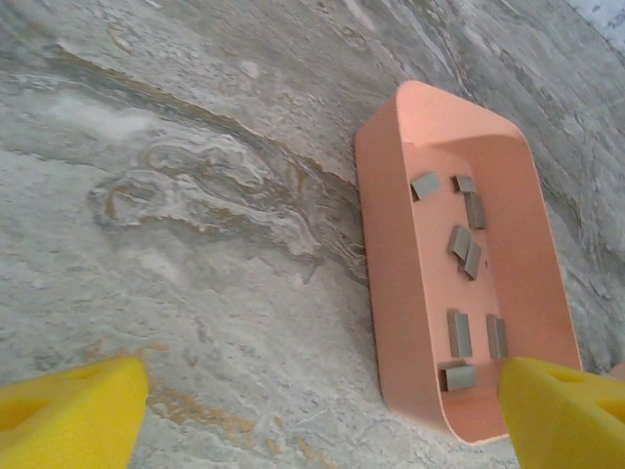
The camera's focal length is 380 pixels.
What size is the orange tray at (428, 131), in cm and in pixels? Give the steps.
Actual size ≈ 18.1 cm
Opposite edges: (437, 89), (491, 440)
Size in the image = sqrt((491 - 437)^2 + (440 - 89)^2) = 355 px
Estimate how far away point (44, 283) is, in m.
0.13
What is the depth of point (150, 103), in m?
0.17
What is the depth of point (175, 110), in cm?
17.3
